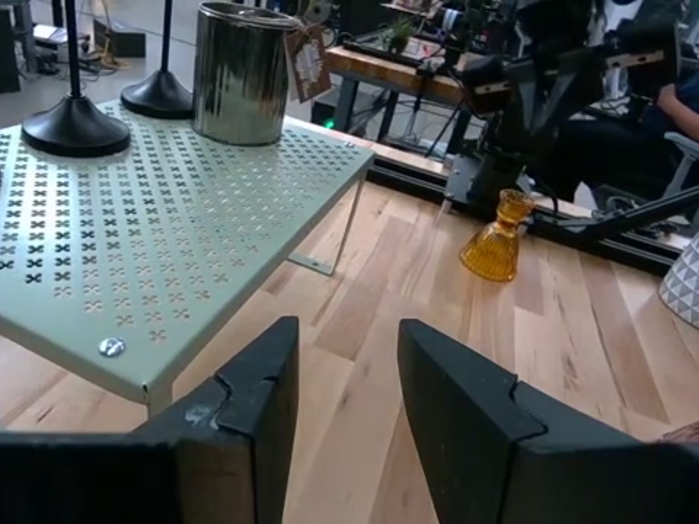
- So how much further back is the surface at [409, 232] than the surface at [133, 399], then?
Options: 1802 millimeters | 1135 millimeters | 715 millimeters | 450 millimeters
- 450 millimeters
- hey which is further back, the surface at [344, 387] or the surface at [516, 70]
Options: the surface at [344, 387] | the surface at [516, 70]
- the surface at [516, 70]
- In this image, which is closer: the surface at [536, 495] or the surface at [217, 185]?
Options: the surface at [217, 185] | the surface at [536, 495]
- the surface at [536, 495]
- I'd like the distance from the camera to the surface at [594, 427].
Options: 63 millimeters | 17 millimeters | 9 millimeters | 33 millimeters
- 63 millimeters
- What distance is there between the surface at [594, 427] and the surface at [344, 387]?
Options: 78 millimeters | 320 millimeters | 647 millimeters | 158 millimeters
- 320 millimeters
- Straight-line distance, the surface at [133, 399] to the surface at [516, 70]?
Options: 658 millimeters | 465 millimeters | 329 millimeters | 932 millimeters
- 465 millimeters
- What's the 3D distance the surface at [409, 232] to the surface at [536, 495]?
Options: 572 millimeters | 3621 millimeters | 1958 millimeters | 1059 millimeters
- 572 millimeters
